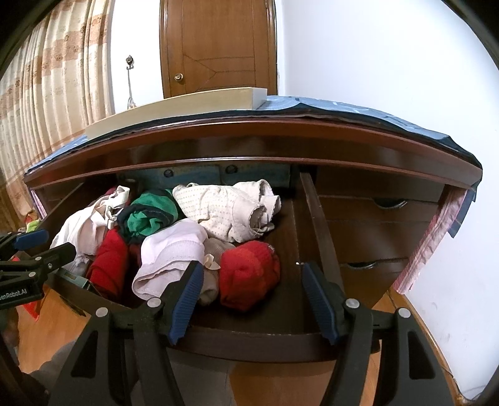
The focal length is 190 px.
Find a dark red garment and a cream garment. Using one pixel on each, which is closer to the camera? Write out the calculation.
Dark red garment: pixel (250, 268), depth ≈ 13.9 cm
Cream garment: pixel (238, 213), depth ≈ 20.0 cm
Comparison: 13.9 < 20.0
Closer: dark red garment
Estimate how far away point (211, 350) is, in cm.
6.6
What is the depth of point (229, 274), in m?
0.139
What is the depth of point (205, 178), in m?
0.237
